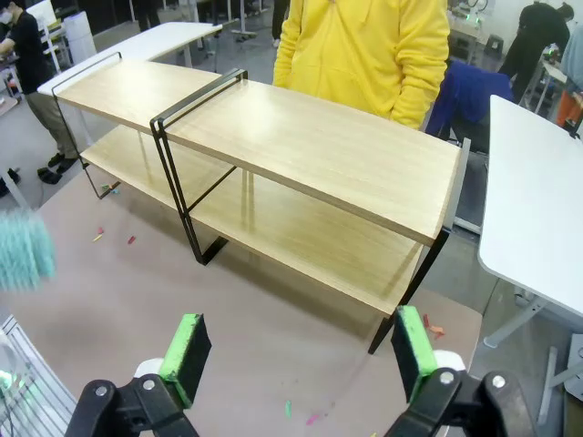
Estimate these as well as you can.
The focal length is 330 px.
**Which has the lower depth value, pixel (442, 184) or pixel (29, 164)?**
pixel (442, 184)

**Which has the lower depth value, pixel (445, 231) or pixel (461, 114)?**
pixel (445, 231)

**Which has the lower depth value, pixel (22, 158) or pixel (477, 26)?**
pixel (22, 158)

